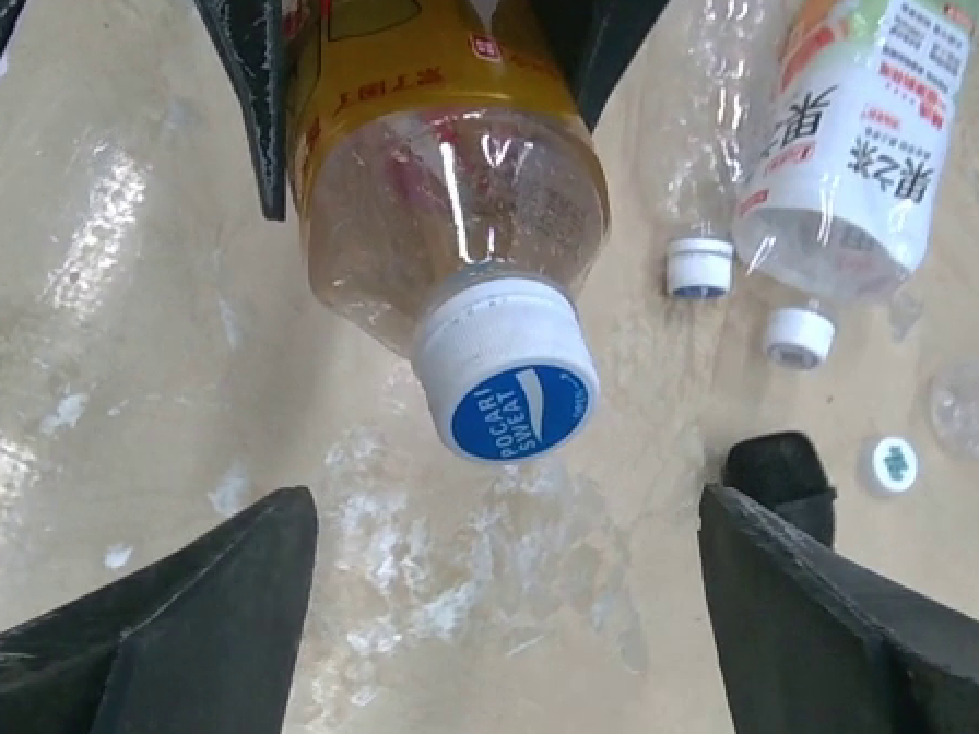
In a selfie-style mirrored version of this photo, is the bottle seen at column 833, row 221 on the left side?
yes
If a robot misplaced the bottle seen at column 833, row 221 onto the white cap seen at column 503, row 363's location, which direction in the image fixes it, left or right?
right
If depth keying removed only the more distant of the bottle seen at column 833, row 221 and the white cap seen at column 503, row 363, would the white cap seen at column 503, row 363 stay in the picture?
yes
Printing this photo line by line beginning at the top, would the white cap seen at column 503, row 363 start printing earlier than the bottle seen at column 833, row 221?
no
